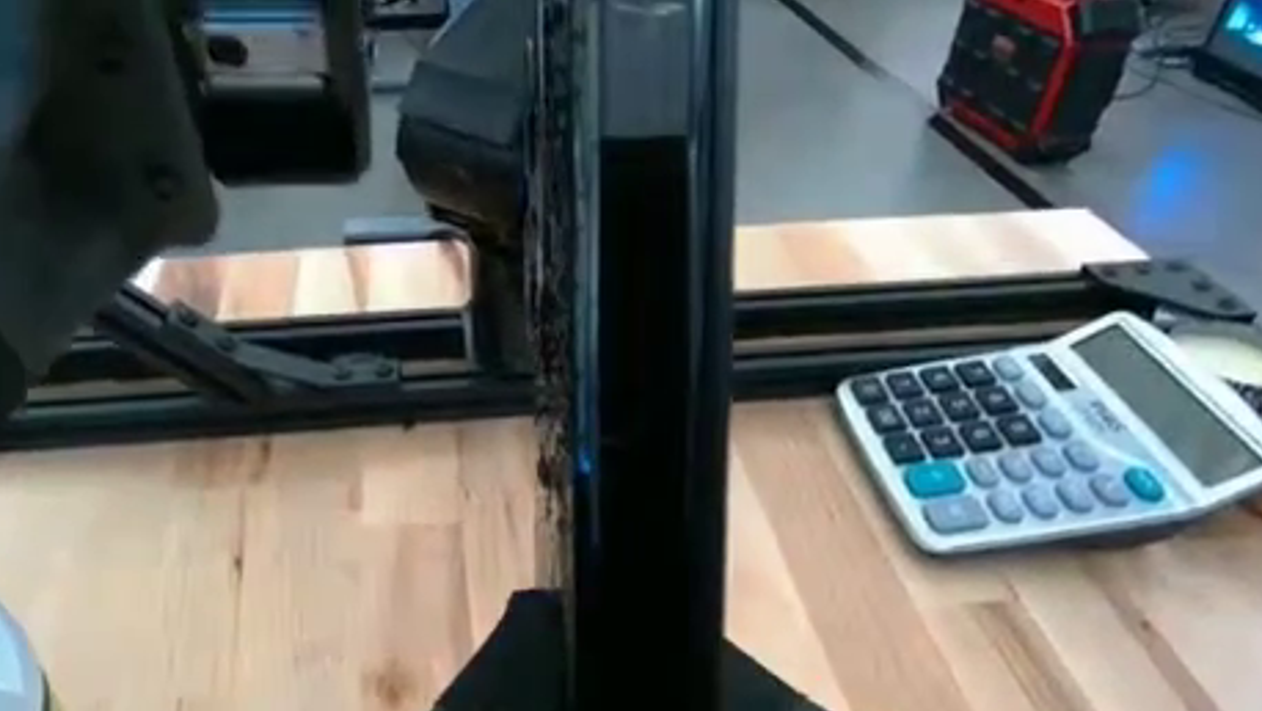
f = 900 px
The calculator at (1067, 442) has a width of 148 mm.
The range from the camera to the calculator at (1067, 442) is 379 mm.
